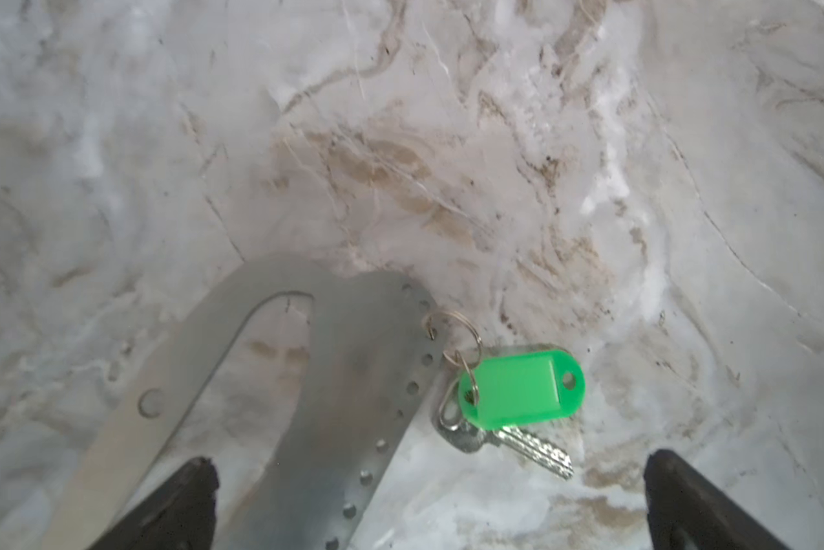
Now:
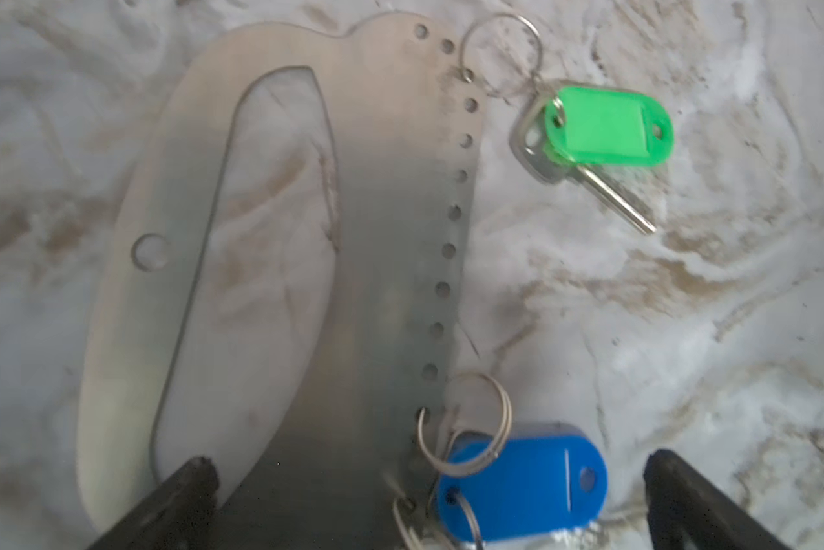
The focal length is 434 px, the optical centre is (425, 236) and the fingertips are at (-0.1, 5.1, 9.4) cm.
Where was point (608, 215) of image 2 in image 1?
[528, 467]
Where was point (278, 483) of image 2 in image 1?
out of view
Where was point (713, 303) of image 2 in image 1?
[639, 531]
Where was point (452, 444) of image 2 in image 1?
out of view
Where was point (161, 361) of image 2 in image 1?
out of view
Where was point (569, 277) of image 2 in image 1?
[496, 537]
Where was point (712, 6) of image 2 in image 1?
[611, 239]
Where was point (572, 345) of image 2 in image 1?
out of view
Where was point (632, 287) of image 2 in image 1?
[556, 533]
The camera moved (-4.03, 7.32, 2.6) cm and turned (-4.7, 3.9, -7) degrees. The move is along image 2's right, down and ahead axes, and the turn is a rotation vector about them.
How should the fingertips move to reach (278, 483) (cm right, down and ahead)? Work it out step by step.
Match in image 1: out of view, so can't triangulate
Depth ≈ 10.3 cm
Right of the camera ≈ -3.5 cm
Down from the camera ≈ 5.4 cm
From the fingertips = (right, down, depth) − fingertips = (-3.5, 5.4, 10.3) − (-0.1, 5.1, 9.4) = (-3.4, 0.3, 0.9) cm
Between the fingers? maybe
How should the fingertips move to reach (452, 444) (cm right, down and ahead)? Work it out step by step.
Match in image 1: out of view, so can't triangulate
Depth ≈ 11.4 cm
Right of the camera ≈ 0.7 cm
Down from the camera ≈ 5.1 cm
From the fingertips = (right, down, depth) − fingertips = (0.7, 5.1, 11.4) − (-0.1, 5.1, 9.4) = (0.8, 0.0, 2.0) cm
Between the fingers? no
